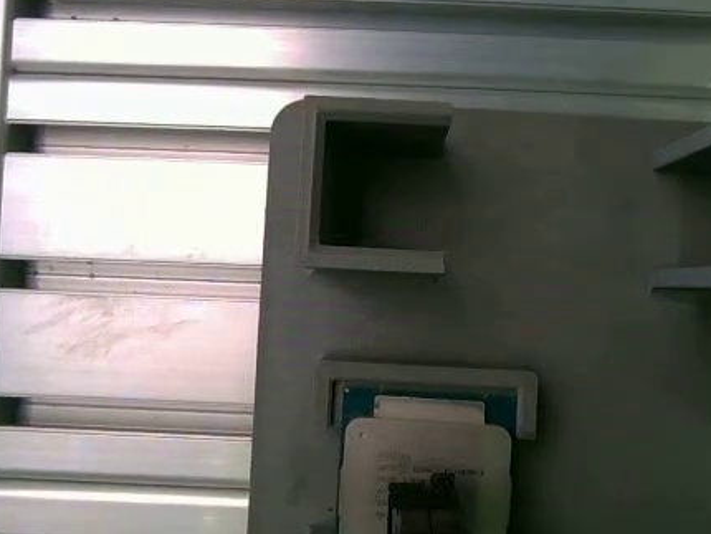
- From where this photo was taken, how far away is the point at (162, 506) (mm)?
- About 192 millimeters
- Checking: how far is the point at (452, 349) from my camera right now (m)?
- About 0.18 meters
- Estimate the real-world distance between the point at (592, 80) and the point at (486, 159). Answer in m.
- About 0.04 meters
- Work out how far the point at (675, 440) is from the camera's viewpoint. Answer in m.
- About 0.18 meters
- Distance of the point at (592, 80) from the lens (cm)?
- About 19 centimeters
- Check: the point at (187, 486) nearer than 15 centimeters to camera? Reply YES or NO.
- NO
